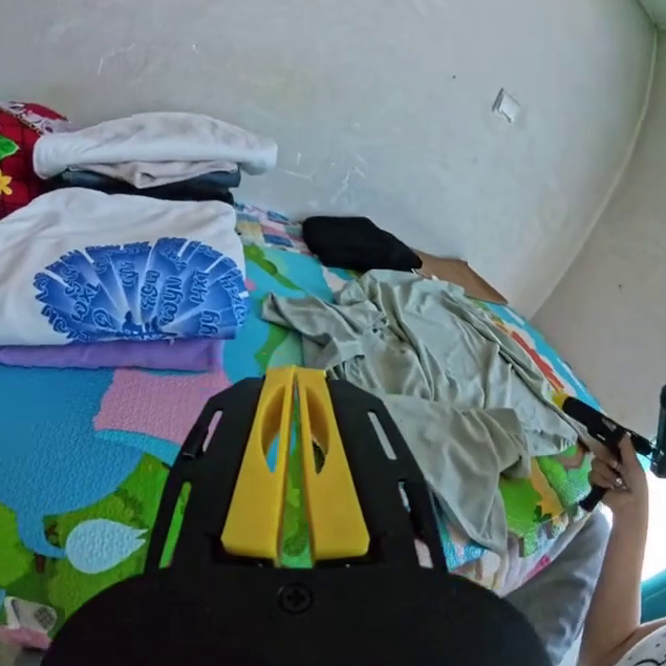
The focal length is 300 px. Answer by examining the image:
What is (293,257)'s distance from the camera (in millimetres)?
786

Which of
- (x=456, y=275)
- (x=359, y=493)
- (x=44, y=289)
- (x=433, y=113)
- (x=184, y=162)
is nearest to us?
(x=359, y=493)

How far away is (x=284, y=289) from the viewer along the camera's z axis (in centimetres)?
63.1

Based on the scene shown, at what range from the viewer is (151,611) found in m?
0.032

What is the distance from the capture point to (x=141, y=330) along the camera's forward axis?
0.275 m

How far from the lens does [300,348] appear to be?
48.9 cm

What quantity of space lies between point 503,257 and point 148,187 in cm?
170.3

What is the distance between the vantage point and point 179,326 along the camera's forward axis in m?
0.289

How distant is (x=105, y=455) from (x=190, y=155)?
559 mm

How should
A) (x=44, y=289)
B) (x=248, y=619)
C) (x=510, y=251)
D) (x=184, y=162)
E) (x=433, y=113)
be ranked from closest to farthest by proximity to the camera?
(x=248, y=619), (x=44, y=289), (x=184, y=162), (x=433, y=113), (x=510, y=251)

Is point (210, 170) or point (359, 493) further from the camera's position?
point (210, 170)

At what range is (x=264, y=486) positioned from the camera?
0.069 metres

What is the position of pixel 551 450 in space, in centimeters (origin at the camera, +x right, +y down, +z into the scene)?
(45.8, 22.5, 48.9)

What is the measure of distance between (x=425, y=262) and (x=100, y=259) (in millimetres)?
1177

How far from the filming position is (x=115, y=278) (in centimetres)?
25.5

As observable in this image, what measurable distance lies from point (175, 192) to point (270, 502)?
25.15 inches

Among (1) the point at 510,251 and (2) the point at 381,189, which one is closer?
(2) the point at 381,189

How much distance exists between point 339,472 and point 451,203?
1.417 meters

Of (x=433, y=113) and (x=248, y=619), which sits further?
(x=433, y=113)

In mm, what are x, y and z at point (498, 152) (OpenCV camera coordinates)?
(752, -816, 1094)

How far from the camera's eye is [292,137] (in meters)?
0.896

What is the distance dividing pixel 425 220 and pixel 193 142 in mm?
1029

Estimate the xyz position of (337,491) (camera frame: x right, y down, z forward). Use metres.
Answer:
(0.002, 0.040, 0.069)
